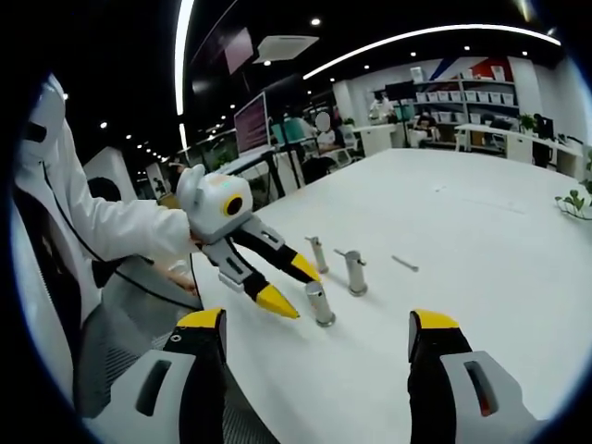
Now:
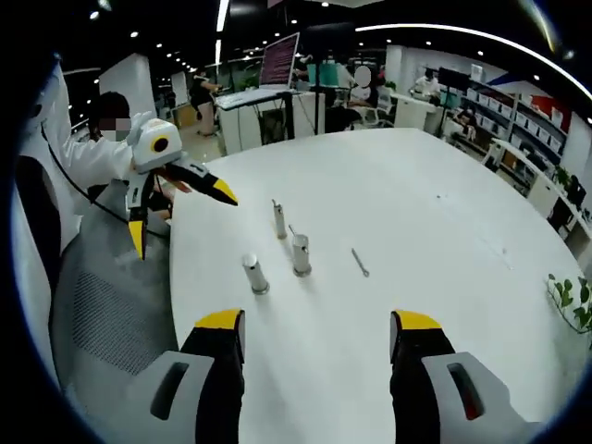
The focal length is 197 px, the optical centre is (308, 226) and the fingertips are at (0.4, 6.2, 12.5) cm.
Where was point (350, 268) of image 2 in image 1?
[399, 271]
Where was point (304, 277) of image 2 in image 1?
[363, 296]
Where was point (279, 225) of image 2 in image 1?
[319, 259]
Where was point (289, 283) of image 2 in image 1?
[353, 305]
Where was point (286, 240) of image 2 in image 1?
[329, 272]
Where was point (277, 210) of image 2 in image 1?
[314, 243]
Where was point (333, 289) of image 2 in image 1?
[394, 294]
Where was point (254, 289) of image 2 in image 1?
[321, 321]
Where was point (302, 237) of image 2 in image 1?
[352, 253]
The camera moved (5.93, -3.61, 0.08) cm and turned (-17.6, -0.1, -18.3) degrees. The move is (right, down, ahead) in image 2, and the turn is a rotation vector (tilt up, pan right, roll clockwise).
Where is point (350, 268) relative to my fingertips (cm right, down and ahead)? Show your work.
Match in image 1: (399, 271)
Lens distortion: too large to triangulate
Depth by eye ~ 27.3 cm
Right of the camera ~ 6.0 cm
Down from the camera ~ 6.0 cm
From the fingertips = (right, down, depth) - fingertips = (6.0, 6.0, 27.3) - (0.4, 6.2, 12.5) = (5.6, -0.2, 14.8) cm
Between the fingers? no
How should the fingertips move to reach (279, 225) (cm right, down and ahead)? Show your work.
Match in image 1: (319, 259)
Lens distortion: small
Corrected for the turn = (319, 259) rotated by (17.6, 0.1, 18.3) degrees = (318, 201)
Shift in x = 318 - 279 = 39 px
Pixels from centre = 318 - 308 = 10 px
Depth = (focal length * move right - pixels from centre * move ahead) / shift = (197 * 5.93 - 10 * 0.08) / 39 = (1168.21 - 0.8) / 39 = 1167.41 / 39 = 29.9 cm
Right of the camera = (x - centre x) * depth / focal length = (279 - 308) * 29.9 / 197 = -4.4 cm
Down from the camera = (y - centre y) * depth / focal length = (225 - 226) * 29.9 / 197 = -0.2 cm
From the fingertips = (right, down, depth) - fingertips = (-4.4, -0.2, 29.9) - (0.4, 6.2, 12.5) = (-4.8, -6.4, 17.4) cm
Between the fingers? no
